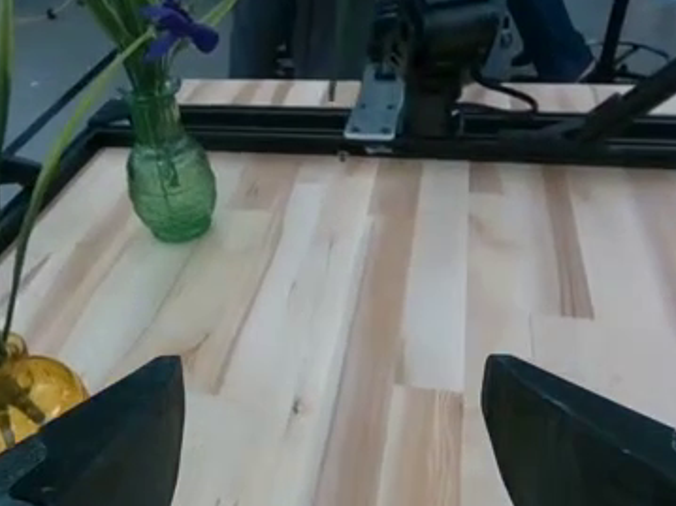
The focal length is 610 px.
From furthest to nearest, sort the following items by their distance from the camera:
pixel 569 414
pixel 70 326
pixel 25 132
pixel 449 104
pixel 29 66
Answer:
pixel 29 66 > pixel 25 132 > pixel 449 104 > pixel 70 326 > pixel 569 414

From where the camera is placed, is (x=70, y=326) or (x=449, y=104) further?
(x=449, y=104)

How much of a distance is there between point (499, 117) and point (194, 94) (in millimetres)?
374

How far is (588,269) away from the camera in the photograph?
487 mm

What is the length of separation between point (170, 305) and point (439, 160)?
311 mm

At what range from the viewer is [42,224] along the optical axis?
55.8 centimetres

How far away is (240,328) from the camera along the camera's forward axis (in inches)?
17.47

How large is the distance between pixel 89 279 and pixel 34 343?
0.076 meters

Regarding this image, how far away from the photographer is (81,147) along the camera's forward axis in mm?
649

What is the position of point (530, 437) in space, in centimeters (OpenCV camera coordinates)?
(2.8, 2.7, 9.1)

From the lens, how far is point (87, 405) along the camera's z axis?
8.0 cm

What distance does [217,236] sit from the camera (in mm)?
537

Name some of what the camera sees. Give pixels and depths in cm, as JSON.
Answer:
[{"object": "yellow vase", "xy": [14, 403], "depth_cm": 25.9}]

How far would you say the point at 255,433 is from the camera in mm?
370

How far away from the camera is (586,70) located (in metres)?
2.339

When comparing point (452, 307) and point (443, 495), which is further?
point (452, 307)

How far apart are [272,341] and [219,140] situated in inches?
11.92

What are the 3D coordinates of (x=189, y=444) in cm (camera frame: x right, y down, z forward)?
(-9.2, 11.8, 36.3)
